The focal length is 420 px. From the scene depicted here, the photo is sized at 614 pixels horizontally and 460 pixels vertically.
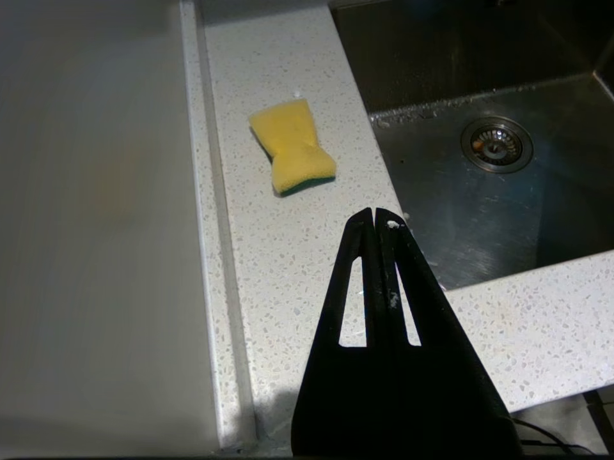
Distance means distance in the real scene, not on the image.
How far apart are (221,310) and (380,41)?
47.8 centimetres

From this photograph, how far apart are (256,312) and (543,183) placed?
514 millimetres

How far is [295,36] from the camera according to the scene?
50.6 cm

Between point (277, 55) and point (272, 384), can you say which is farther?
point (277, 55)

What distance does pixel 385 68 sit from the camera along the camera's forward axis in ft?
2.117

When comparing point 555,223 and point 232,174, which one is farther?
point 555,223

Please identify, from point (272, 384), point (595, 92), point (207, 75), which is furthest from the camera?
point (595, 92)

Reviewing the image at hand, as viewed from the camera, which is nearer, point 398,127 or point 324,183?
point 324,183

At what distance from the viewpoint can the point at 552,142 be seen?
65.1cm

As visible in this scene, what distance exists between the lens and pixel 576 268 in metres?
0.332

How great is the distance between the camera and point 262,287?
1.155 feet

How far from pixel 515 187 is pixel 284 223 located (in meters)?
0.422

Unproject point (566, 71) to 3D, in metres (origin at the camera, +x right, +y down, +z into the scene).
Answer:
(0.450, -0.276, 0.686)

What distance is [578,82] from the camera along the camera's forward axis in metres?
0.697

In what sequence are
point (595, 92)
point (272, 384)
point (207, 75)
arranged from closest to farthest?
point (272, 384), point (207, 75), point (595, 92)

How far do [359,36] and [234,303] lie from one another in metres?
0.446

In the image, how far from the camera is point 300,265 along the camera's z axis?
0.357 metres

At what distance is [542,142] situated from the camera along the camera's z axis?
653 millimetres

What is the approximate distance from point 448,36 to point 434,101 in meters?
0.118

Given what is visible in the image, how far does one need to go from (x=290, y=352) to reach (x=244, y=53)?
1.174 ft

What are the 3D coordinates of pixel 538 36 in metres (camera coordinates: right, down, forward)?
(0.365, -0.305, 0.626)

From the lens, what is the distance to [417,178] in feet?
2.121

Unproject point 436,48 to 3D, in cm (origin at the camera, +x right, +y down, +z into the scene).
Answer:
(19.9, -27.7, 62.4)
